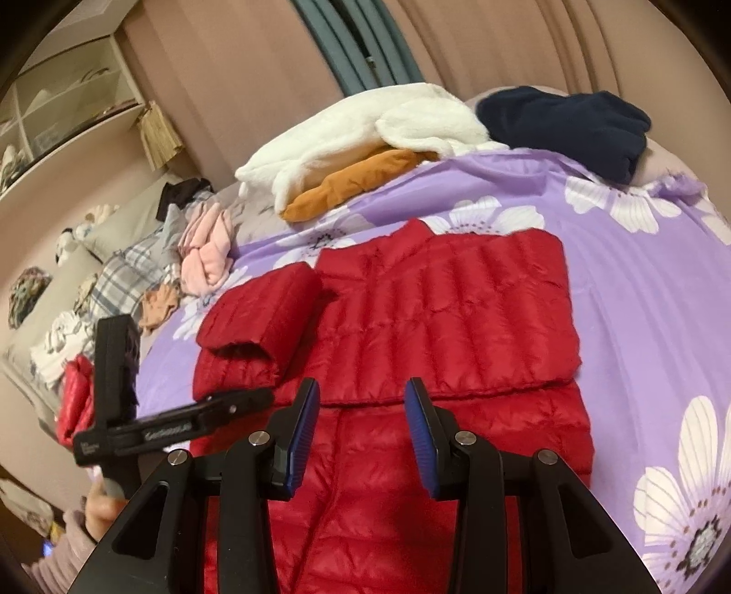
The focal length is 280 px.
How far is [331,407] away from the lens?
0.792ft

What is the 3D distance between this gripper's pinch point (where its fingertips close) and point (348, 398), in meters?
0.10

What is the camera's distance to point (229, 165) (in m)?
1.31

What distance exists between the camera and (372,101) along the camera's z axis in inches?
18.10

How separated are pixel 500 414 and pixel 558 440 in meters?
0.05

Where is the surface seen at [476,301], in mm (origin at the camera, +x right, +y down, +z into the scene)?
(94, -9, 224)

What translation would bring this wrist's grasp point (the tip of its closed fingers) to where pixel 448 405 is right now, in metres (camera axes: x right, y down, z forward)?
(0.060, 0.031, 0.062)

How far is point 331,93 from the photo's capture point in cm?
97.6

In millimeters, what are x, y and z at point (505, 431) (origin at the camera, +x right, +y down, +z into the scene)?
(93, 79, 156)

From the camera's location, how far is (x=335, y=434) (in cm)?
22.0

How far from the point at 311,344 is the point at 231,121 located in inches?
57.80

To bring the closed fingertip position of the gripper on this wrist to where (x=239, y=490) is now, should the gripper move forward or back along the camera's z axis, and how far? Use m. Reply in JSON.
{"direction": "back", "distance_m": 0.071}

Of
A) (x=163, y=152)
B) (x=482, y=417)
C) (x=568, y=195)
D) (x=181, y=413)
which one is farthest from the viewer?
(x=163, y=152)

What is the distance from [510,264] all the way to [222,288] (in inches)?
25.86

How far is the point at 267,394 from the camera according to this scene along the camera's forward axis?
214 millimetres

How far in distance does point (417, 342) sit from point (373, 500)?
0.429ft

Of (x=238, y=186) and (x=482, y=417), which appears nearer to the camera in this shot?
(x=482, y=417)

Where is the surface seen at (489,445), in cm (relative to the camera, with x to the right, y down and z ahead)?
(3.7, 4.0, 7.2)

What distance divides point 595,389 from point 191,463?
0.25 metres

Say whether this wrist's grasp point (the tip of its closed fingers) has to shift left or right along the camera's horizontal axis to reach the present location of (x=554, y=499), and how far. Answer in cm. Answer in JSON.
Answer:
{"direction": "right", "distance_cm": 4.8}

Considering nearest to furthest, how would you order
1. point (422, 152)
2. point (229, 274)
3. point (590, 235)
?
point (590, 235) < point (422, 152) < point (229, 274)

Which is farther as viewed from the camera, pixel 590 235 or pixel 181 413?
pixel 590 235

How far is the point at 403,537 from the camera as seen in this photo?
0.13 metres

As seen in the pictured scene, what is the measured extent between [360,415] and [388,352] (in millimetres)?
59

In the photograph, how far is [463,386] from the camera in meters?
0.18

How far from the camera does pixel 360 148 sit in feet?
1.57

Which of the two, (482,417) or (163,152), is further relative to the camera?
(163,152)
